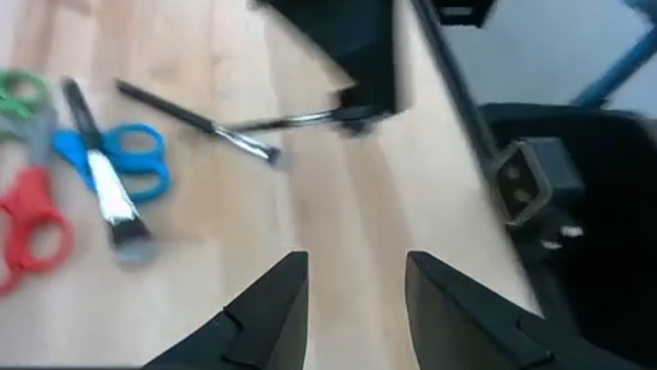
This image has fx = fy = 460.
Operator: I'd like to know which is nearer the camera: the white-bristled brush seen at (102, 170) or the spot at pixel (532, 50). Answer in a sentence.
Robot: The white-bristled brush seen at (102, 170) is closer to the camera.
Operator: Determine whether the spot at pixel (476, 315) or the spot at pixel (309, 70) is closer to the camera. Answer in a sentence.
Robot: The spot at pixel (476, 315) is nearer the lens.
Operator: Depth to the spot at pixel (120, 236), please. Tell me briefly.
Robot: Roughly 262 mm.
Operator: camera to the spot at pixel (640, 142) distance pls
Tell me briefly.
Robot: 587 mm, roughly.
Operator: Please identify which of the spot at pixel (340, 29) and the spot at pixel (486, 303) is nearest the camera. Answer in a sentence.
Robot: The nearer one is the spot at pixel (486, 303).
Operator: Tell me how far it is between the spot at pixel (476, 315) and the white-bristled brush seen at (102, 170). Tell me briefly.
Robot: Around 266 mm, point to point.
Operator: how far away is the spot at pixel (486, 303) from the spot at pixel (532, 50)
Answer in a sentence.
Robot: They're about 1851 mm apart.
